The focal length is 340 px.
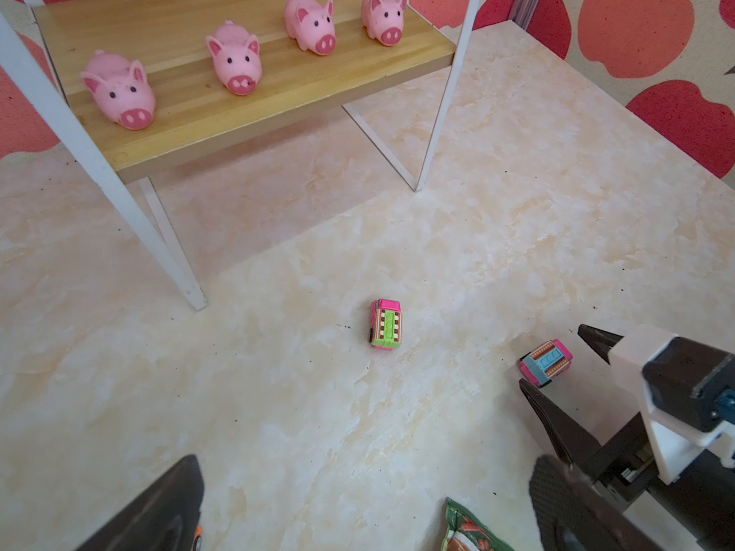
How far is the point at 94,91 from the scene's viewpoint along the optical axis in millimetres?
199

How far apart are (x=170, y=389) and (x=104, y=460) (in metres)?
0.063

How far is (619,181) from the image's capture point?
476mm

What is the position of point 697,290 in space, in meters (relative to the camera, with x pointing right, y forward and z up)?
(0.391, 0.400, -0.017)

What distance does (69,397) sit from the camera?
288 mm

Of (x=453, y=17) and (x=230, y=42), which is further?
(x=453, y=17)

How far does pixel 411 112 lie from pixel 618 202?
1.012 ft

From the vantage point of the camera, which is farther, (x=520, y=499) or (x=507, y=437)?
(x=507, y=437)

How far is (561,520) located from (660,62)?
746 millimetres

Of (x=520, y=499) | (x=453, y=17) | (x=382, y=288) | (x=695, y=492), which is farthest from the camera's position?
(x=453, y=17)

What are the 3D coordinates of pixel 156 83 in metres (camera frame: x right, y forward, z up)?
(-0.148, 0.239, 0.126)

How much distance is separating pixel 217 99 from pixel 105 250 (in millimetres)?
226

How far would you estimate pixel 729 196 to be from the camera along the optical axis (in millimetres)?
483

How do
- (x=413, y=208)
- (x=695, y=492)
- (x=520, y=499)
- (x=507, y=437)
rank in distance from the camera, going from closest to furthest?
(x=695, y=492) < (x=520, y=499) < (x=507, y=437) < (x=413, y=208)

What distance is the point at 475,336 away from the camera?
347mm

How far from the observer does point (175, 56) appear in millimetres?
255

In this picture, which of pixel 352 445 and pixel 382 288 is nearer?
pixel 352 445

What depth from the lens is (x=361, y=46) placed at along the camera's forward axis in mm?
285

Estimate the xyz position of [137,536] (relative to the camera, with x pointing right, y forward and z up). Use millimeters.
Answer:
(-46, 68, -49)

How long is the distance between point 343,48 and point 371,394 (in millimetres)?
281

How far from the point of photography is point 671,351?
181 millimetres

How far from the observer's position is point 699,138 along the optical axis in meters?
0.551

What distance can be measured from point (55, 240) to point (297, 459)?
33.0 cm
